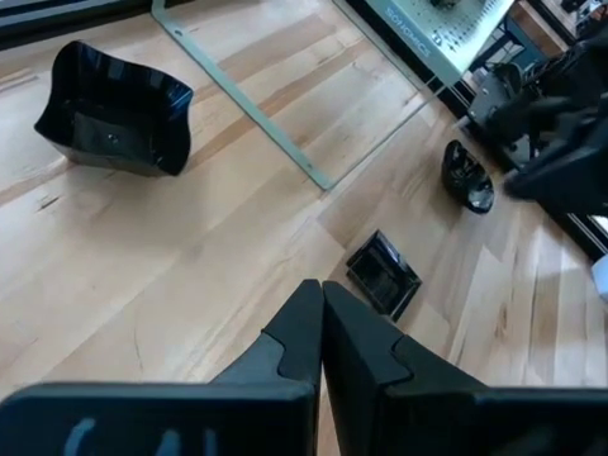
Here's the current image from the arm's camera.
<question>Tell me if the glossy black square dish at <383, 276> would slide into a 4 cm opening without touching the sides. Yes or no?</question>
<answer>no</answer>
